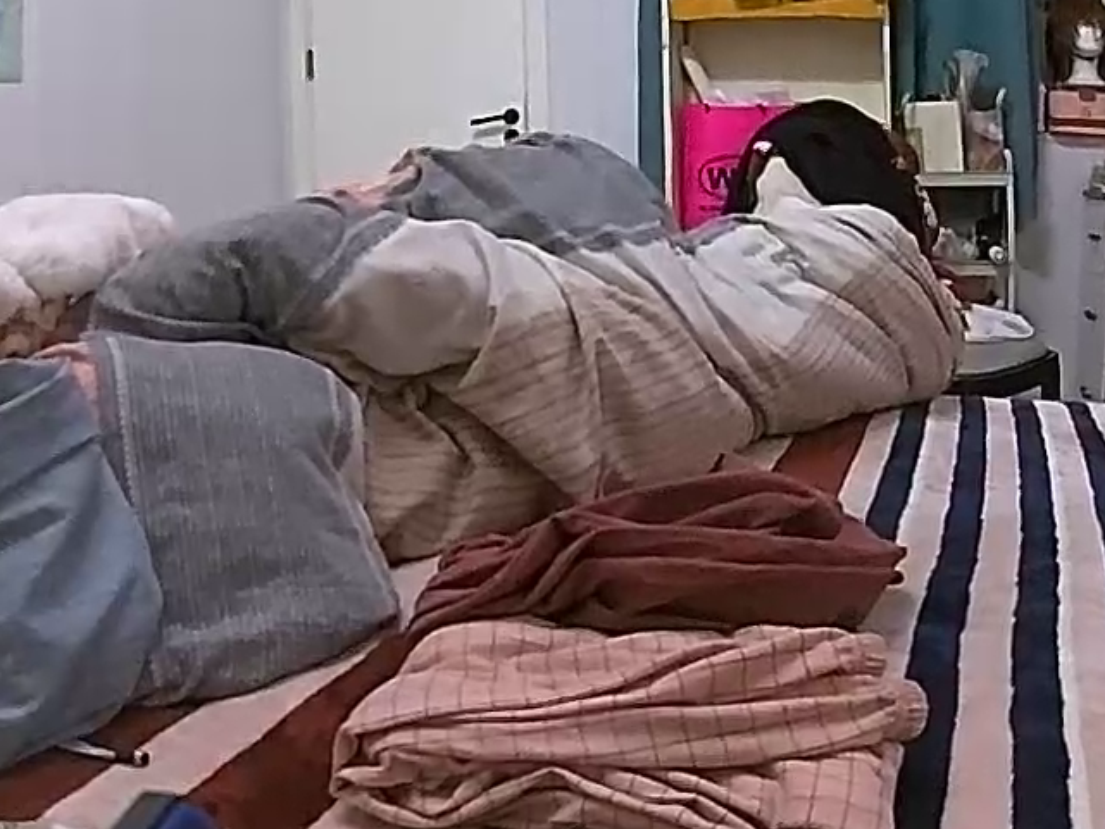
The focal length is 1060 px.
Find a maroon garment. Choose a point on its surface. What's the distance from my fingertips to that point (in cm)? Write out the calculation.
Where the fingertips would meet: pixel (661, 769), depth ≈ 13.1 cm
Maroon garment: pixel (735, 548), depth ≈ 61.7 cm
Forward = object depth - fingertip depth = 61.7 - 13.1 = 48.6 cm
Right of the fingertips ≈ 4.2 cm
Down from the fingertips ≈ -0.3 cm
Distance = √(forward² + right² + down²) = √(48.6² + 4.2² + (-0.3)²) = 48.8 cm
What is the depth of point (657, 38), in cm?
288.2
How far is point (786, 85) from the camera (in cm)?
283.1
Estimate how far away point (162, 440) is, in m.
0.622
